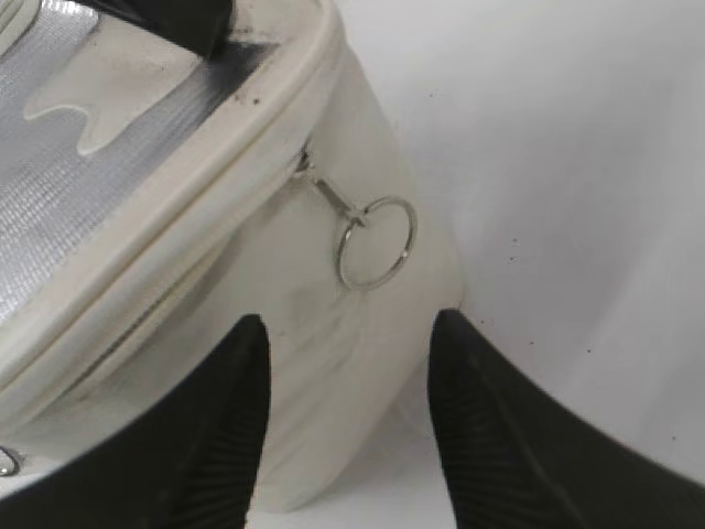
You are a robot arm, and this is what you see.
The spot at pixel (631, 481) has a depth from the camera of 62 mm.
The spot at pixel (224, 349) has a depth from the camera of 100 mm.
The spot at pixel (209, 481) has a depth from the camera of 77 mm.
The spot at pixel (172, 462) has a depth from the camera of 68 mm.
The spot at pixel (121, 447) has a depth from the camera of 72 mm.
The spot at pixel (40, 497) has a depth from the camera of 61 mm.
